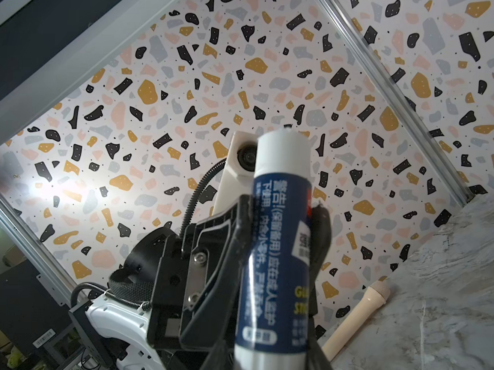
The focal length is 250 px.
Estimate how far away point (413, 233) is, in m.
0.767
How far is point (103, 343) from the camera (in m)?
0.396
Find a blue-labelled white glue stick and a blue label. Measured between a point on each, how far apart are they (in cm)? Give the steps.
Blue-labelled white glue stick: at (269, 350), depth ≈ 7.8 cm
Blue label: at (272, 328), depth ≈ 7.9 cm
Gap in the image plane ≈ 0.6 cm
Depth gap = 7.9 - 7.8 = 0.1 cm
Distance = √(gap in the image plane² + depth gap²) = √(0.6² + 0.1²) = 0.6 cm
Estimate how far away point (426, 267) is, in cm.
61.4
